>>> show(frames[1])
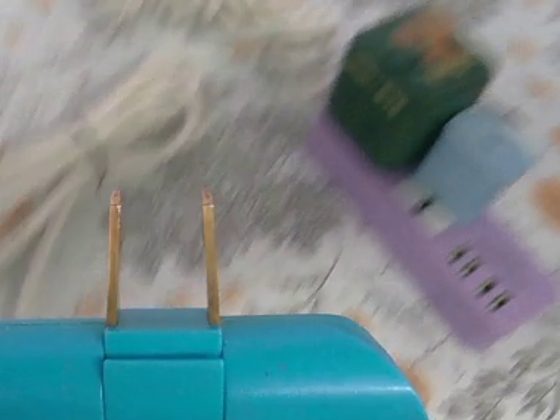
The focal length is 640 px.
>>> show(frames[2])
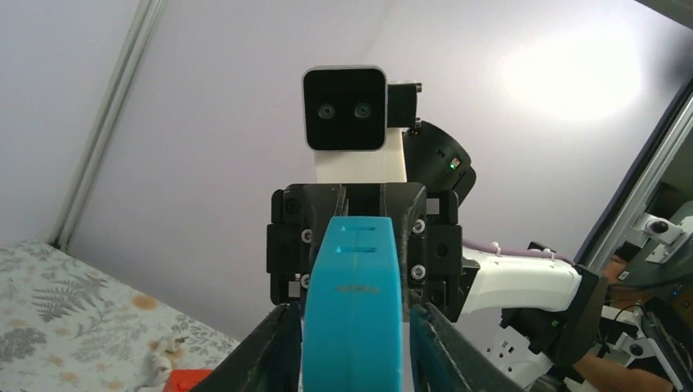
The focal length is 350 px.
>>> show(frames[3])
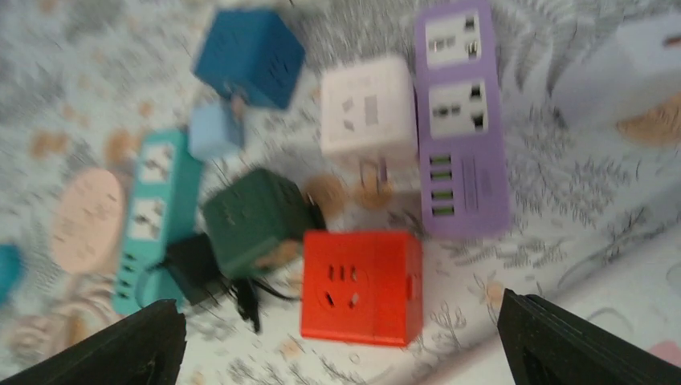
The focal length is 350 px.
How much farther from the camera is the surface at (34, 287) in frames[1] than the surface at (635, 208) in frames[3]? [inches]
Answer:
4.8 inches
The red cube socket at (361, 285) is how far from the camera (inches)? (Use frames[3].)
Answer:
7.0 inches
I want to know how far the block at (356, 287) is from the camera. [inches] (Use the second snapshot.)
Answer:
2.6 inches
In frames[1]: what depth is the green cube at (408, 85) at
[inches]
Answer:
12.9 inches
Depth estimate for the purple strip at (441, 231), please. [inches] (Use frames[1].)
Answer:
14.3 inches
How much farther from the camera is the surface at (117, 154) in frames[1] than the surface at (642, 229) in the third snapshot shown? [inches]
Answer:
6.2 inches
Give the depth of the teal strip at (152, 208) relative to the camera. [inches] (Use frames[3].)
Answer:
11.4 inches
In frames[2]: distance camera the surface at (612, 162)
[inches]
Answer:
27.1 inches
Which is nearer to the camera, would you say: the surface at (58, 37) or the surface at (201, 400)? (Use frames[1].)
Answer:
the surface at (201, 400)
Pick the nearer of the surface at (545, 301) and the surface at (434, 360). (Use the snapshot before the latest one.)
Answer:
the surface at (434, 360)
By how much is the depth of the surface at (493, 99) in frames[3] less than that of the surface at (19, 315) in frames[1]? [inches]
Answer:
3.9 inches
